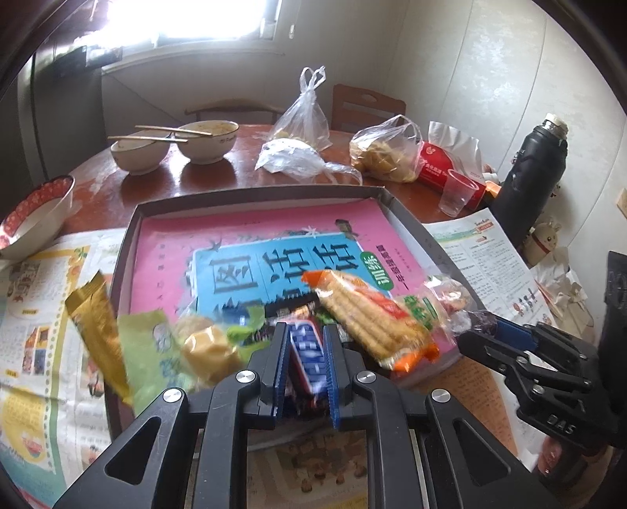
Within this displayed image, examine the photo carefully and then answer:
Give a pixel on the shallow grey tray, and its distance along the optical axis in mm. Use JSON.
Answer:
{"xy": [243, 195], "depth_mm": 248}

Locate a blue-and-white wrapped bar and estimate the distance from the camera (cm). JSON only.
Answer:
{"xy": [309, 358], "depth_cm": 11.4}

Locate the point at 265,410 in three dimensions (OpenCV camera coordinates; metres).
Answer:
(-0.014, 0.047, 0.069)

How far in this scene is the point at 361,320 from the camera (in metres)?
0.143

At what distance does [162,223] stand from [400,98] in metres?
1.356

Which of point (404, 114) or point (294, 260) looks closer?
point (294, 260)

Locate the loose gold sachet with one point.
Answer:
(98, 325)

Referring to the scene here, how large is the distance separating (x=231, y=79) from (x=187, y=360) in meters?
1.255

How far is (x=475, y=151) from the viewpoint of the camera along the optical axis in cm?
37.9

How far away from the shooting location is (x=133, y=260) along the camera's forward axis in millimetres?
178

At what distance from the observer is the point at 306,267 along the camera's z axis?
0.724 feet

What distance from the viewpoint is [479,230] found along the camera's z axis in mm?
354

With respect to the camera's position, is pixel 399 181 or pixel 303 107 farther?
pixel 399 181

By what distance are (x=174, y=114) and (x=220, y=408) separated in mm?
1298

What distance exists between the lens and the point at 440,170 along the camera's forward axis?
1.385 feet

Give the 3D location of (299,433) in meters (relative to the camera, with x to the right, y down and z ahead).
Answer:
(-0.006, 0.108, 0.131)

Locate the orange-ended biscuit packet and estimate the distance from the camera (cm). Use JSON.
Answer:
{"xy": [372, 317], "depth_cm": 14.1}

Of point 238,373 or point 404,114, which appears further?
point 404,114

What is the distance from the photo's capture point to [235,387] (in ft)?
0.242

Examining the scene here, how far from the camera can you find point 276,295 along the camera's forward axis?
0.194m

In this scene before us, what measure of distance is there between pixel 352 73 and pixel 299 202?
125.4 centimetres
